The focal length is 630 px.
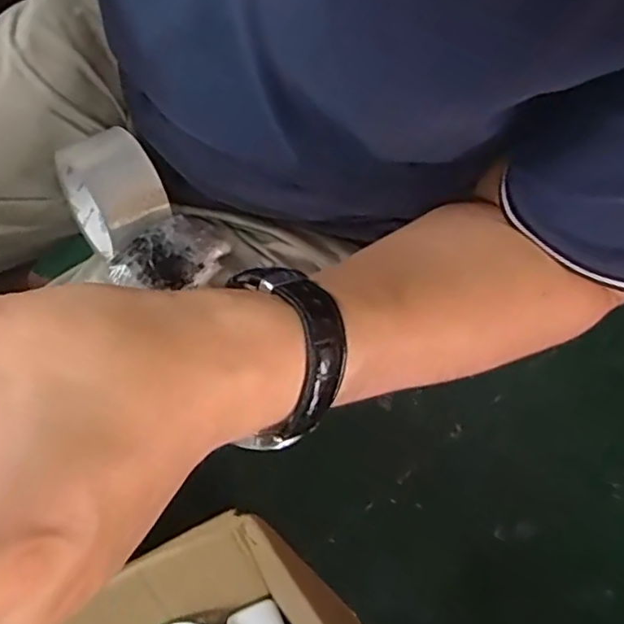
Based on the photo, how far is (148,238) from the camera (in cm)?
41.9

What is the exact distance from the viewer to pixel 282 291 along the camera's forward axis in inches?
8.98

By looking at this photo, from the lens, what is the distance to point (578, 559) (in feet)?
4.439

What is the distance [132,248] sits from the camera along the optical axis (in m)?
0.415

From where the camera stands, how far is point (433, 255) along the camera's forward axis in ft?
0.954

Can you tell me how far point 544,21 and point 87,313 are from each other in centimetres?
15.8

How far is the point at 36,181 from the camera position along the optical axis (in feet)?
1.477

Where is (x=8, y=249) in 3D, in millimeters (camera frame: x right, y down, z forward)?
(-245, -50, 464)

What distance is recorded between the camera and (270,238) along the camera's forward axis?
0.456 meters

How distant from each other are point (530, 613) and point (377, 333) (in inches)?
47.73

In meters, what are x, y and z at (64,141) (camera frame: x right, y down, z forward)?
(-0.192, -0.131, 0.452)

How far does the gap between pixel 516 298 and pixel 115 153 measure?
29.2 cm

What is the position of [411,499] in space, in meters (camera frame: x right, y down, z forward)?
(0.145, 0.303, 1.048)

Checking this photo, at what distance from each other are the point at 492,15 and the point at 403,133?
80mm

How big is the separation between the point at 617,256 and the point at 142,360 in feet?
0.654

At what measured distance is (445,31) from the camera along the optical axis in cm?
22.1

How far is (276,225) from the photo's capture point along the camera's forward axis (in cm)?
46.2
